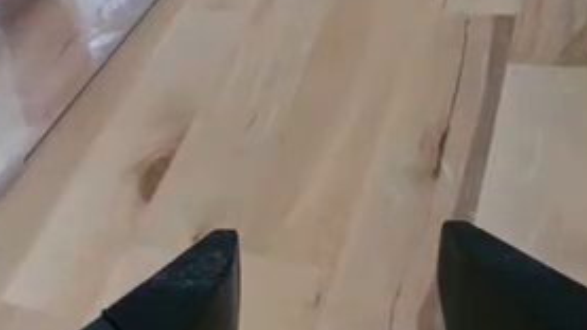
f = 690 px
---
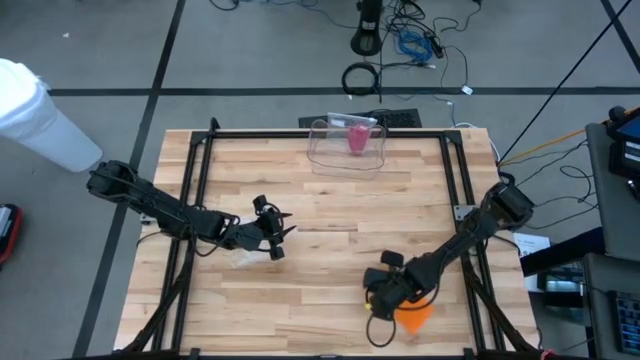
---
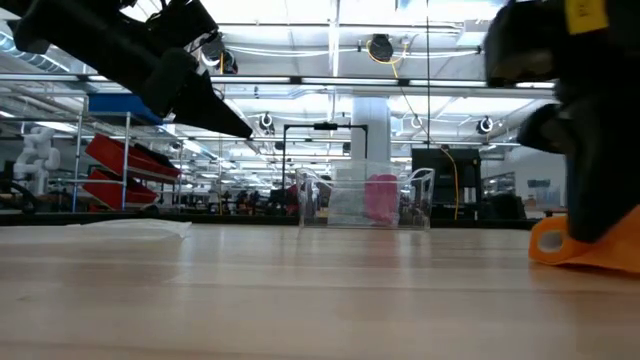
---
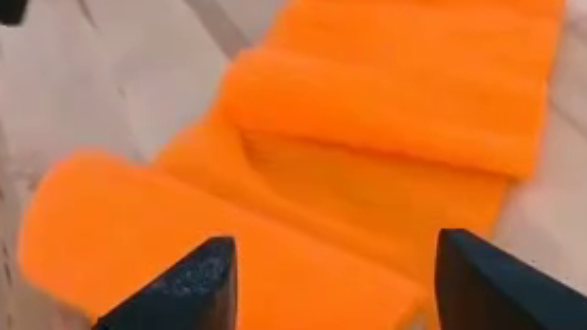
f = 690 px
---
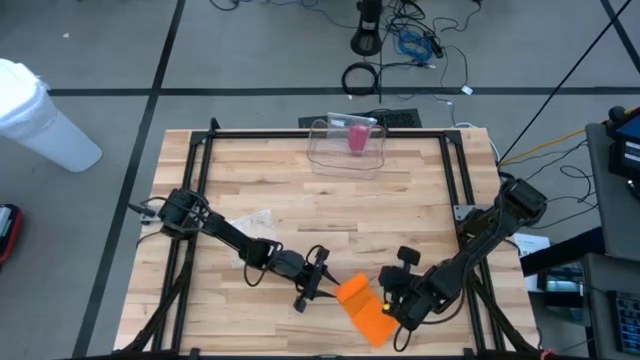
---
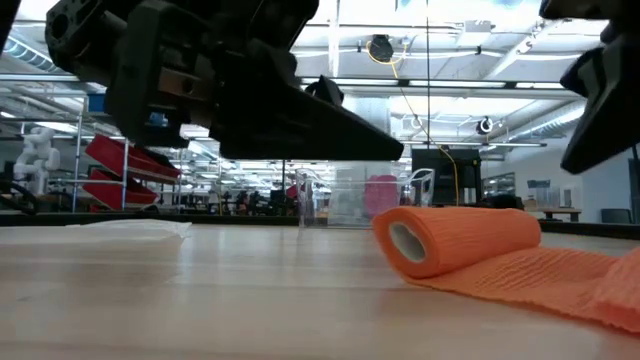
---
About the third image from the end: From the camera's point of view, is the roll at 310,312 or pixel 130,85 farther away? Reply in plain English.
Pixel 130,85 sits farther back.
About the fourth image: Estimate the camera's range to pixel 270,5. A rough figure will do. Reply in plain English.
About 11 inches.
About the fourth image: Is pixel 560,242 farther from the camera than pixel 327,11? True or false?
False
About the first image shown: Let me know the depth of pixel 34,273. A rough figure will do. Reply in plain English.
Close to 11 inches.
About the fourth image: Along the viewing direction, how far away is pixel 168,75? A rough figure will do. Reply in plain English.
That's 10 inches.
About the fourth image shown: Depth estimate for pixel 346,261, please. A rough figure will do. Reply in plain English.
It's about 6 inches away.
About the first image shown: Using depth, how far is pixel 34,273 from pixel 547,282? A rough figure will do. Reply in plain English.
approx 9 inches
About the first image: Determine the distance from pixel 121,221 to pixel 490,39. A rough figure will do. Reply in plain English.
It's about 7 inches.
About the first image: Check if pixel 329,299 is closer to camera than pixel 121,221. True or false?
True
